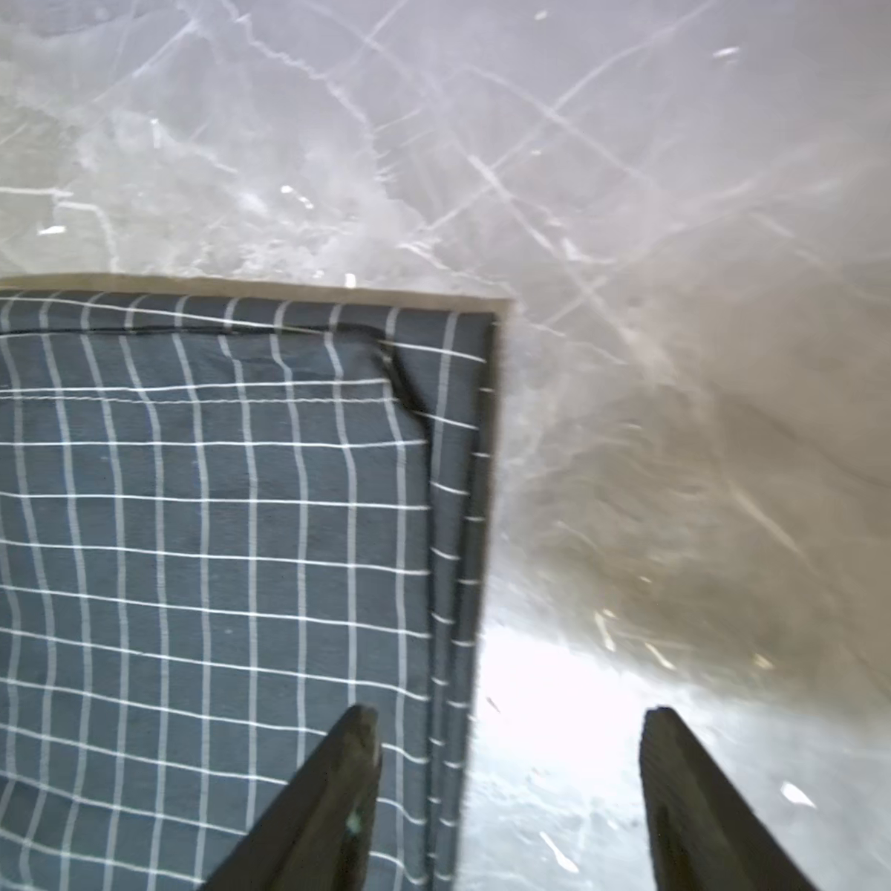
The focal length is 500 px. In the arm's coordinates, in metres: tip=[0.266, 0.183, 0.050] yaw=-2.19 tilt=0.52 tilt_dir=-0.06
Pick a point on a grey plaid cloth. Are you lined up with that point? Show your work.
Grey plaid cloth: at (201, 471)
Going straight down, the gripper lands at: (546, 639)
Gap right in the picture ≈ -0.109 m
Gap up in the picture ≈ 0.041 m
Picture right, in the arm's axes = (cos(yaw), sin(yaw)) = (cos(-2.19), sin(-2.19)) = (-0.580, -0.814)
Picture up, in the arm's axes = (-sin(yaw), cos(yaw)) = (0.814, -0.580)
Move = gap right · picture right + gap up · picture up = -0.109 · (-0.580, -0.814) + 0.041 · (0.814, -0.580) = (0.097, 0.065) m
New position = tip + move = (0.266, 0.183) + (0.097, 0.065) = (0.363, 0.248) m
Length of the move = √(0.097² + 0.065²) = 0.117 m
Lined up (within 0.02 m)? 0.117 ≥ 0.02, so no
